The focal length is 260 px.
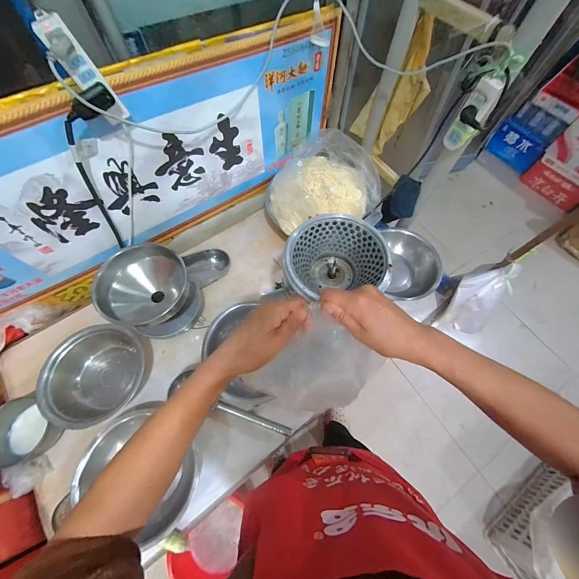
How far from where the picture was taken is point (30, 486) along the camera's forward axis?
0.706 m

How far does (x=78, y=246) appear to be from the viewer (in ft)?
2.672

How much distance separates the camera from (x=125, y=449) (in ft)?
0.867

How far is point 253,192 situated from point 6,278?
85.4cm

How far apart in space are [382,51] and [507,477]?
1799 millimetres

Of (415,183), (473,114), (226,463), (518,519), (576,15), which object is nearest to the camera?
(473,114)

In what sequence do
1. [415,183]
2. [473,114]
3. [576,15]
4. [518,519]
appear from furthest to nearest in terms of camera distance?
[576,15], [518,519], [415,183], [473,114]

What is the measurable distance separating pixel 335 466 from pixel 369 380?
3.043 feet

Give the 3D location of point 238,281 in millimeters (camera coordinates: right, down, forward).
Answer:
(-206, -33, 1025)

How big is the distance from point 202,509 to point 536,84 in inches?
113.06

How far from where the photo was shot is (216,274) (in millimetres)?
1027

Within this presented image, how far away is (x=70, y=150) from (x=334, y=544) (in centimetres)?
90.4

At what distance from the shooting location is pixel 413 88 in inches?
32.38

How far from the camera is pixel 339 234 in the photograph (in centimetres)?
63.2

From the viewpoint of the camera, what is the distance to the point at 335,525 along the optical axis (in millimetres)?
278

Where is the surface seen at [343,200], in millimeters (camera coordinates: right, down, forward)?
(202, -329, 948)

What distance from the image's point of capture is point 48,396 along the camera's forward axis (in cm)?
72.8

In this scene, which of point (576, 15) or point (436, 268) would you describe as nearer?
point (436, 268)

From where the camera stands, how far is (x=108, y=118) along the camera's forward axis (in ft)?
1.993

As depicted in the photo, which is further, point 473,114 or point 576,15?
point 576,15

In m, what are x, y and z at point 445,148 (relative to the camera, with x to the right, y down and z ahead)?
(0.471, -0.423, 0.768)

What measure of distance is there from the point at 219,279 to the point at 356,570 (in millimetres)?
920

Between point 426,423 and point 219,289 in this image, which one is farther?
point 426,423
